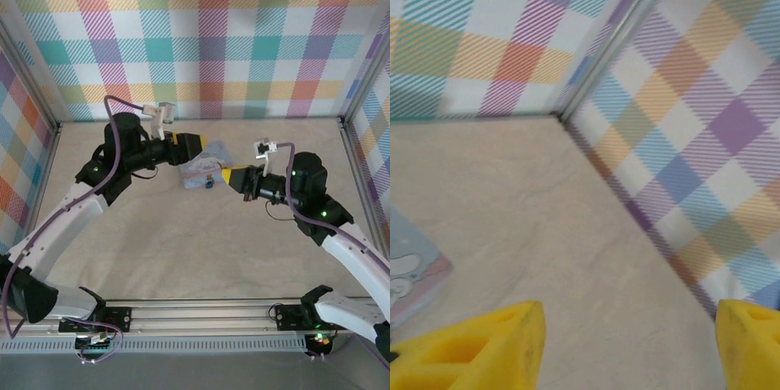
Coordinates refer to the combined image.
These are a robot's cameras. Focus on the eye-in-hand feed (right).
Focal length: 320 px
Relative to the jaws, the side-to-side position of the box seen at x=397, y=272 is 23.4 centimetres to the left.
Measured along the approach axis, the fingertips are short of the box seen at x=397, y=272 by 18.6 centimetres.
